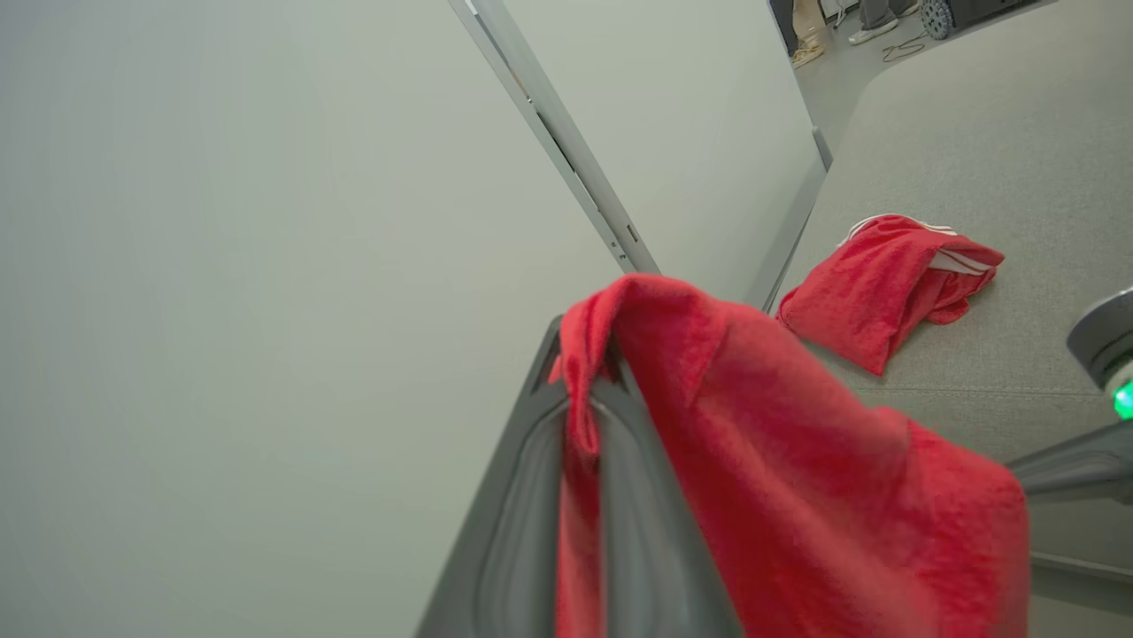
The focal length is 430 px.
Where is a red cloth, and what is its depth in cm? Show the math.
Location: (871, 291)
Edges: (849, 239), (920, 322)
Apparent span = √((920 - 849)² + (322 - 239)²) = 109 px
Physical span ≈ 10.9 cm
Distance = focal length · physical span / apparent span = 430 · 10.9 / 109 = 43.0 cm
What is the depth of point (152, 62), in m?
0.355
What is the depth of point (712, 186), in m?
0.953
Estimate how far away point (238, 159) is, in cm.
40.0
